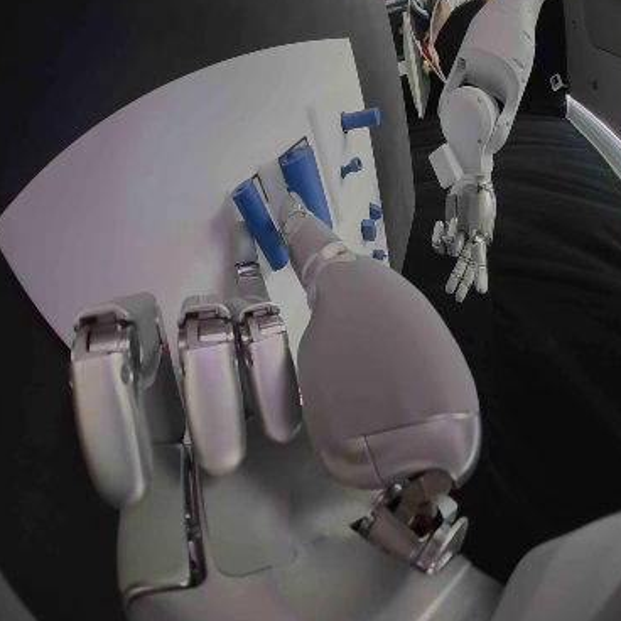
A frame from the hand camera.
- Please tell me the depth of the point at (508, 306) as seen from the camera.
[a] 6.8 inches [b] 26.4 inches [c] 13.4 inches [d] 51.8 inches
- b
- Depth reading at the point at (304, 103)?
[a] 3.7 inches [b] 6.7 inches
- b
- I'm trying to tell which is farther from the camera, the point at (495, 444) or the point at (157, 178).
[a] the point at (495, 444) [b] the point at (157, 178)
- a
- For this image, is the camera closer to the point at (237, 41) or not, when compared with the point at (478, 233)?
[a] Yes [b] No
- a
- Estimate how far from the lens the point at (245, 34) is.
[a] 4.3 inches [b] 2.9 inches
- a
